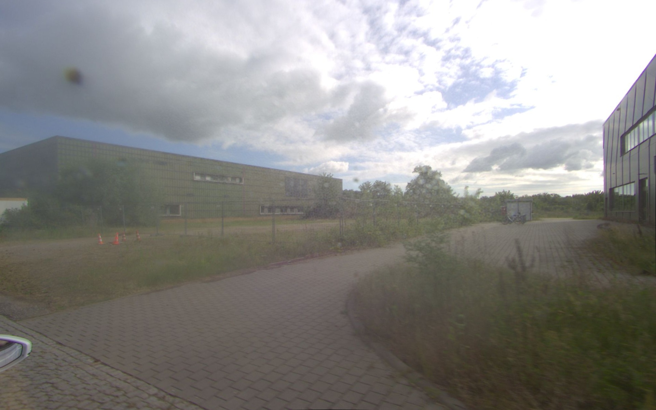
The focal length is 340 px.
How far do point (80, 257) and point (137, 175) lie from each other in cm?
2273

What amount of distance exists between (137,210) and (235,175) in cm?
3259

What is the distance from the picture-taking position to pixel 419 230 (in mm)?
21646

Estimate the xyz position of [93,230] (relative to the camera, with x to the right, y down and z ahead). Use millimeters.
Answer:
(-17166, 1381, 24532)

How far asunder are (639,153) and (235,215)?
55025 millimetres

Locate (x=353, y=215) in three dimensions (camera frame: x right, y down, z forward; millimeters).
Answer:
(4341, 680, 58512)

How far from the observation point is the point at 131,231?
24801 millimetres

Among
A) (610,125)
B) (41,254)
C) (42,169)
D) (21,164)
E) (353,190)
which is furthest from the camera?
(353,190)

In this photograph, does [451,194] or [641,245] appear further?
[451,194]

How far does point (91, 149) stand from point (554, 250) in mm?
49341

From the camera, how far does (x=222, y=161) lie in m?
59.5

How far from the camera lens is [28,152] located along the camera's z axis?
44.5 m

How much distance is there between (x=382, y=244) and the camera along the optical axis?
13.8 meters

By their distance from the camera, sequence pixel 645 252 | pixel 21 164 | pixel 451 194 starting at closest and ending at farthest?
pixel 645 252, pixel 21 164, pixel 451 194

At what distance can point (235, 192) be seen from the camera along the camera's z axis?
62182mm

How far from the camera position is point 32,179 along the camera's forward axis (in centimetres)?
4397

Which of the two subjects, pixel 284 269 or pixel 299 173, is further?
pixel 299 173

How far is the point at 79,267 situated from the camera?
9.65 metres

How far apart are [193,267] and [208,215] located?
5187 centimetres

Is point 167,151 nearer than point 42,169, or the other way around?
point 42,169

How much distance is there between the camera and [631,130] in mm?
26451

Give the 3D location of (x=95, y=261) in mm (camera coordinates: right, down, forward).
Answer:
(-7432, 1537, 10713)

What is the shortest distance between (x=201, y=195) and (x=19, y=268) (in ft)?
157
